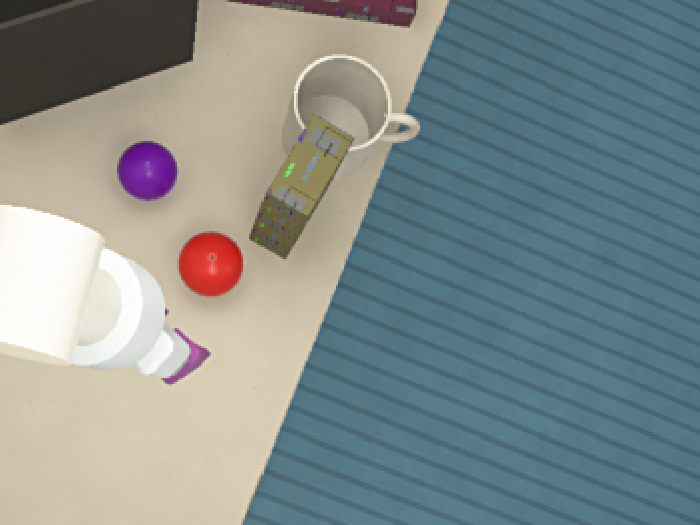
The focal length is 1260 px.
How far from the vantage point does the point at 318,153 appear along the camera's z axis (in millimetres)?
1073

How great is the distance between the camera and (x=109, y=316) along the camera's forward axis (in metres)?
0.742

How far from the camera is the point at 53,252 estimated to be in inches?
26.36

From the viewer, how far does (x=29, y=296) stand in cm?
66.1

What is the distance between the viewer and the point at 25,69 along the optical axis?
1.113 metres

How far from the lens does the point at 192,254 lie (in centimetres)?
117.3

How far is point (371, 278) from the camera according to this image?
2107mm
